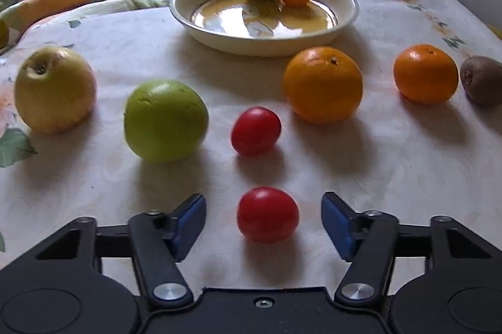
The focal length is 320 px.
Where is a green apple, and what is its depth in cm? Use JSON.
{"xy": [166, 121], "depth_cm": 17.3}
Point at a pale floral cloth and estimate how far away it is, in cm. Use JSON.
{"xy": [93, 193], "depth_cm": 18.1}
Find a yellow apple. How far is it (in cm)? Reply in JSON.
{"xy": [55, 89], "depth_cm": 18.9}
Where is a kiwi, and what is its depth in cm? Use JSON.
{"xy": [486, 80], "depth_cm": 23.0}
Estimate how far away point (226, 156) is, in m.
0.206
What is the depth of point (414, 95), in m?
0.233
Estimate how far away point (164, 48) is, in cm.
29.7
